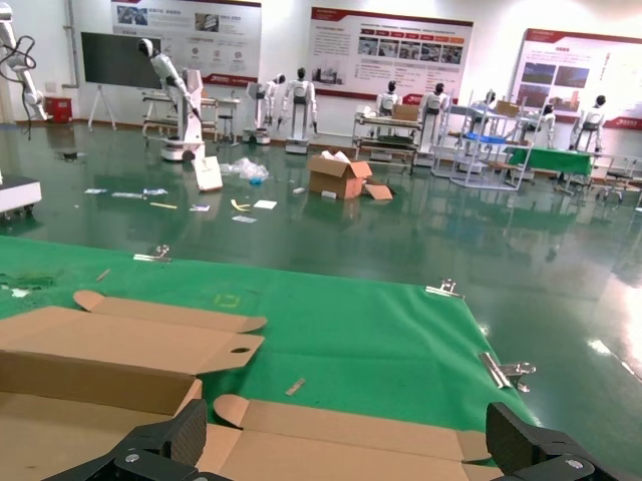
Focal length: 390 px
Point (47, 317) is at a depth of 54.0 centimeters.
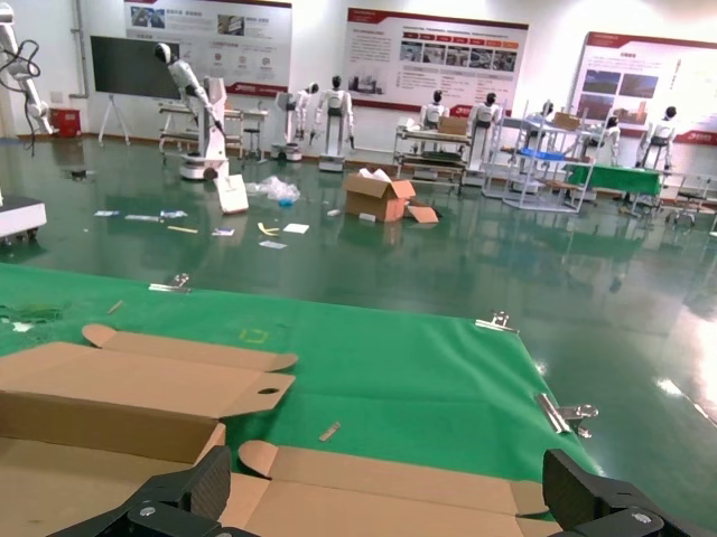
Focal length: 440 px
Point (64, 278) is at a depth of 79.6 centimeters.
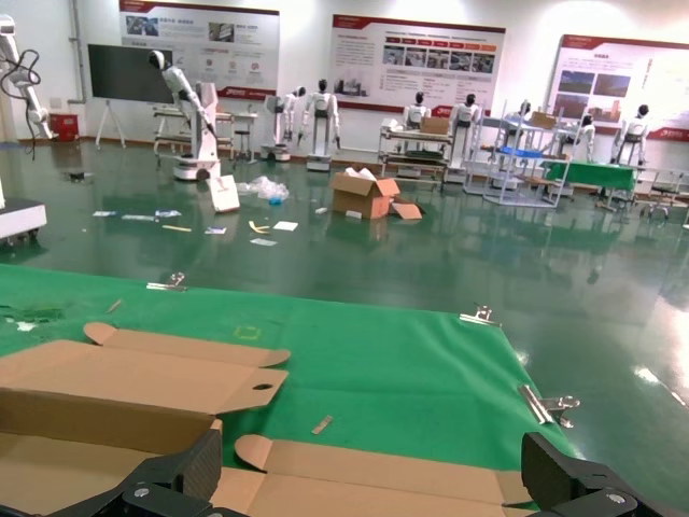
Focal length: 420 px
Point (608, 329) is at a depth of 241.1 centimeters.
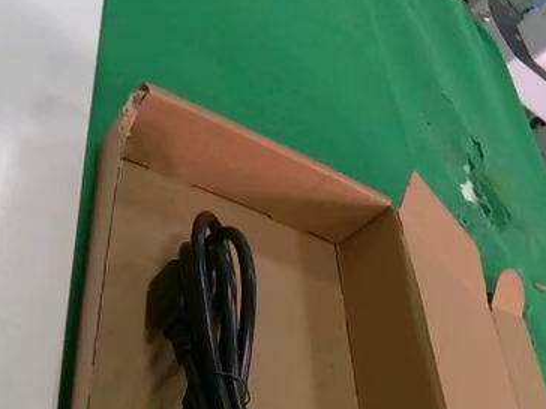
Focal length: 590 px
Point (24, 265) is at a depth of 24.4 centimeters.
